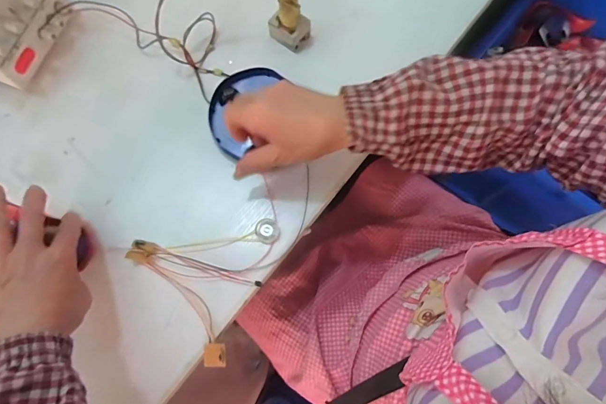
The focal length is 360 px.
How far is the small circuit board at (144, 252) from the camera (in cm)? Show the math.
Edges: (131, 244), (156, 256)
Physical size ≈ 3.0 cm
Apparent size = sqrt((156 - 131)^2 + (256 - 244)^2) = 28 px
Distance = focal length * physical size / apparent size = 360 * 3.0 / 28 = 38.6 cm
